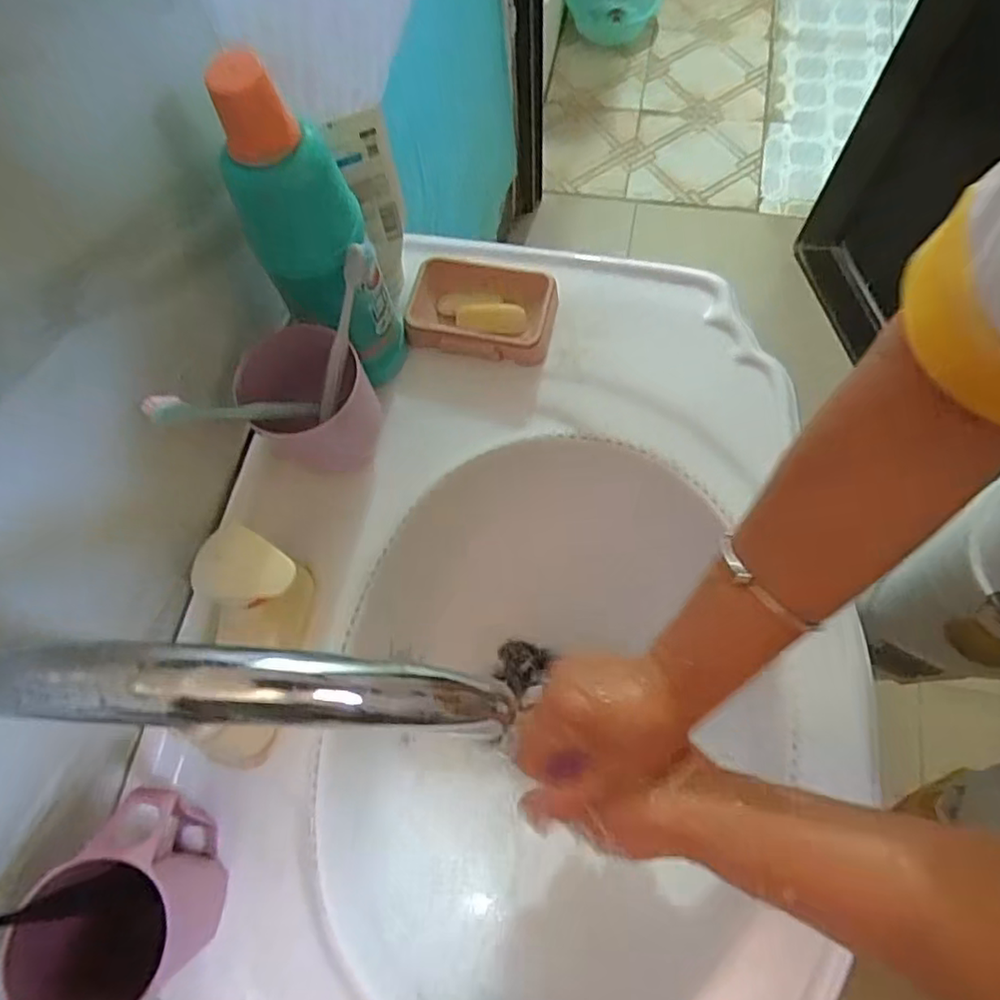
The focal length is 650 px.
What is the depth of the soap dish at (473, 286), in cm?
54.3
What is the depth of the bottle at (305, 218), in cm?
43.0
